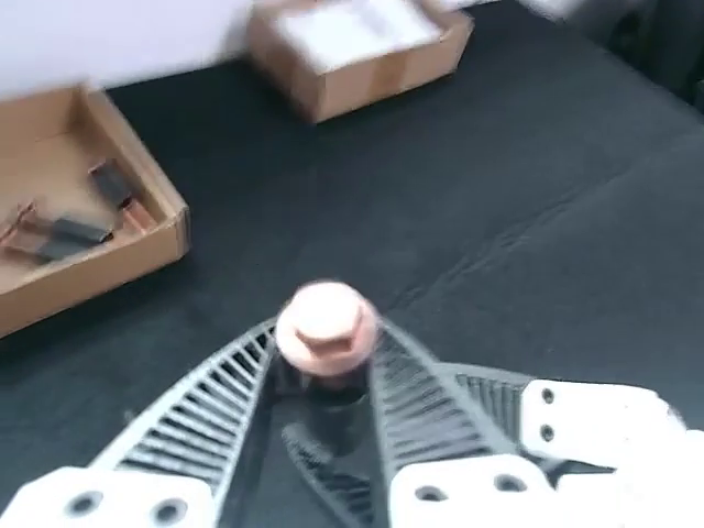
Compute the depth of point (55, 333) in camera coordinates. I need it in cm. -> 28.7 centimeters from the camera.
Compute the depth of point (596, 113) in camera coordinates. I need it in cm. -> 52.2 centimeters from the camera.
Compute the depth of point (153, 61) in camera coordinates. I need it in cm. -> 44.2 centimeters from the camera.
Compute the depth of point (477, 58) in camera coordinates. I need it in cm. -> 54.7 centimeters from the camera.
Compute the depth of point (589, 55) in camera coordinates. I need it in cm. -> 59.5 centimeters from the camera.
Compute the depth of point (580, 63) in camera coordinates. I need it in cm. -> 58.0 centimeters from the camera.
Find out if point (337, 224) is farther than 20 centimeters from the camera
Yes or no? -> Yes.
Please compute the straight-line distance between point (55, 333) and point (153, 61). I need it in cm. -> The distance is about 26.6 centimeters.
